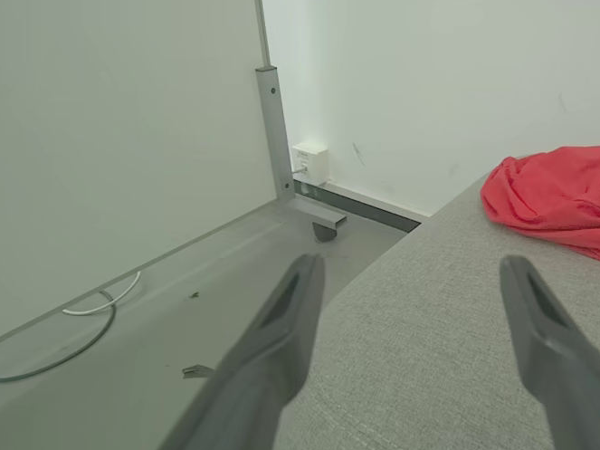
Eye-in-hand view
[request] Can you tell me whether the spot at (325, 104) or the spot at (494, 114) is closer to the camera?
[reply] spot at (494, 114)
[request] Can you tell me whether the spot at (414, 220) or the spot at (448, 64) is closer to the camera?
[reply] spot at (448, 64)
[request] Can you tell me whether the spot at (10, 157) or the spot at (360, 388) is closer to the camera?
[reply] spot at (360, 388)
